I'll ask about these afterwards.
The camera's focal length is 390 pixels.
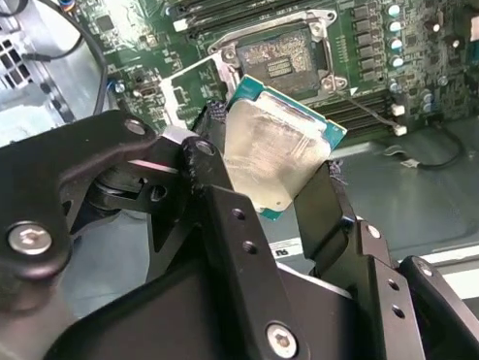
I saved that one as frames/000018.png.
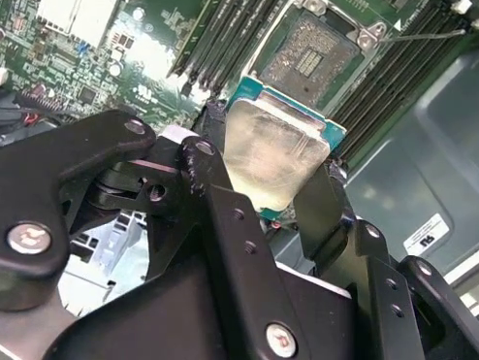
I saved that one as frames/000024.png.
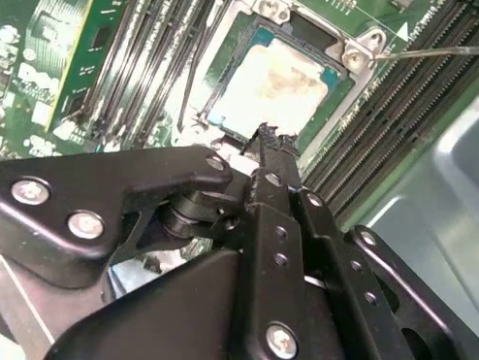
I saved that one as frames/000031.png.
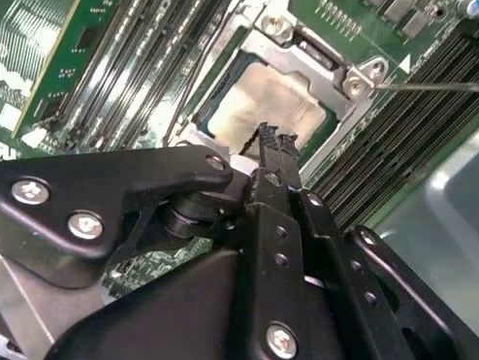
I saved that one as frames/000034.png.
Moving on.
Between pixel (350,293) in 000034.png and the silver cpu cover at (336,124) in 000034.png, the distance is 11.1 centimeters.
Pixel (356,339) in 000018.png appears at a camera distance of 8.1 centimeters.
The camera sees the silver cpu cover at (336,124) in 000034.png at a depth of 17.9 centimeters.
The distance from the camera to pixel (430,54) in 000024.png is 27.8 centimeters.
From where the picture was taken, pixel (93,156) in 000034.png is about 8.8 centimeters away.
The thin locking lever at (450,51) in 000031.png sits 17.4 centimeters from the camera.
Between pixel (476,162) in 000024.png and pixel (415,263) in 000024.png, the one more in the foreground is pixel (415,263) in 000024.png.
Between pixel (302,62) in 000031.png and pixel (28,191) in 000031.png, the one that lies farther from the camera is pixel (302,62) in 000031.png.
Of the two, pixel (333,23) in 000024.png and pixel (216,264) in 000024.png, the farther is pixel (333,23) in 000024.png.
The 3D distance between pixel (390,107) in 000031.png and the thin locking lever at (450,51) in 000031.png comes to 3.7 centimeters.
